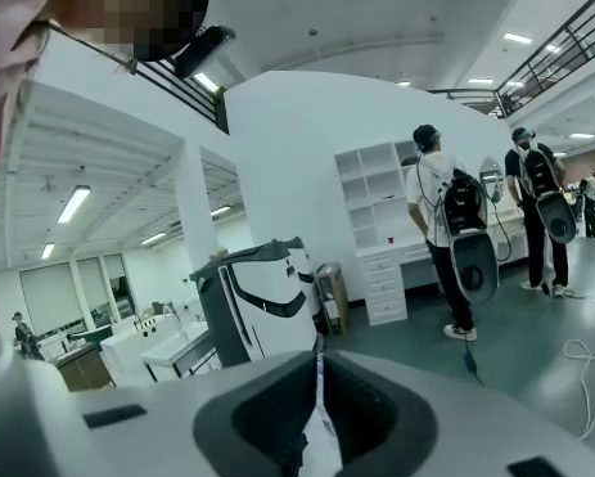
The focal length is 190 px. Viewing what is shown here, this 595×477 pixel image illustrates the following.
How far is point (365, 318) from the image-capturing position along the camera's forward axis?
6.448 feet

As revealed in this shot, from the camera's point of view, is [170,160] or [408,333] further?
[170,160]

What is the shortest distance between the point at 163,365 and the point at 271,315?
96.8cm

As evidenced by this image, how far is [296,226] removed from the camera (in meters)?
2.491

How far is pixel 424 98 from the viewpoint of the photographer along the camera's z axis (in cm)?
193.7

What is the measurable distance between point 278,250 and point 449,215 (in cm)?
117.5

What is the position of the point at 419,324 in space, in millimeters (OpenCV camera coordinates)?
(1140, 801, 1507)

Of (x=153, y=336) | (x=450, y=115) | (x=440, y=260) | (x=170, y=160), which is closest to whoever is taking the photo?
(x=440, y=260)

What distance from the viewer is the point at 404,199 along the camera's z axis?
2.002 metres

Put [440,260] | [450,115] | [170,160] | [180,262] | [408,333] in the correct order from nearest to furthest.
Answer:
1. [440,260]
2. [408,333]
3. [450,115]
4. [170,160]
5. [180,262]

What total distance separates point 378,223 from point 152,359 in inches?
98.94

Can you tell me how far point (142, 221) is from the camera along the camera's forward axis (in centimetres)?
418.8

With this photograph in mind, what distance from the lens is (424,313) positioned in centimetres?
166.0

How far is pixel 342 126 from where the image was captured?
2.250m

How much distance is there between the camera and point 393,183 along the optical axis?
2.001 metres

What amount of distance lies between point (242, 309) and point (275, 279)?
0.285 metres

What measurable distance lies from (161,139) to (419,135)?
226.5 cm

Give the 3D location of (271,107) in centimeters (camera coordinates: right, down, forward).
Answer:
(-38.5, -184.1, 249.3)

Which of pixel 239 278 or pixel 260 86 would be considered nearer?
pixel 239 278

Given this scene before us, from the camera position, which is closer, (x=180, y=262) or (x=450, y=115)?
(x=450, y=115)

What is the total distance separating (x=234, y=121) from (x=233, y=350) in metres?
2.956

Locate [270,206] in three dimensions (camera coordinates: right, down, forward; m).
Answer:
(-0.359, -0.427, 2.578)

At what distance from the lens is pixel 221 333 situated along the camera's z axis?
4.044ft
